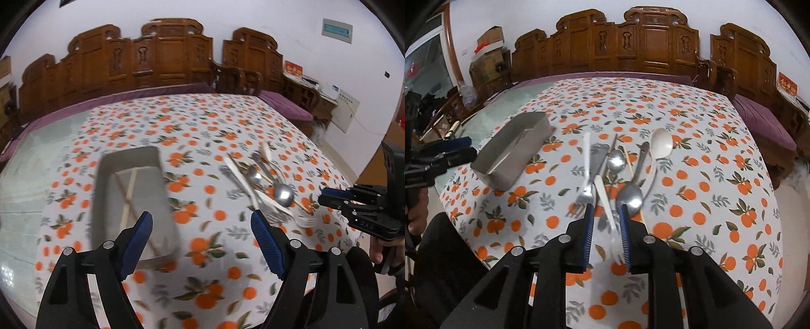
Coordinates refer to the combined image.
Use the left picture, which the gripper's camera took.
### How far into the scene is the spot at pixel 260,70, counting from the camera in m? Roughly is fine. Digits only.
1.23

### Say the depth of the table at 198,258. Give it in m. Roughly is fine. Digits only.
0.20

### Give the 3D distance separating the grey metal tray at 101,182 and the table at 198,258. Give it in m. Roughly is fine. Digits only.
0.21

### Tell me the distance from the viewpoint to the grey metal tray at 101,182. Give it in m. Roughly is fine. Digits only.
0.24

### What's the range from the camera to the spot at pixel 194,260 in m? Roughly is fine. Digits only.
0.20

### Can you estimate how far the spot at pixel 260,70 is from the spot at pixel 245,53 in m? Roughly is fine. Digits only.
0.23

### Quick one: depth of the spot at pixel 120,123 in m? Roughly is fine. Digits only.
0.45

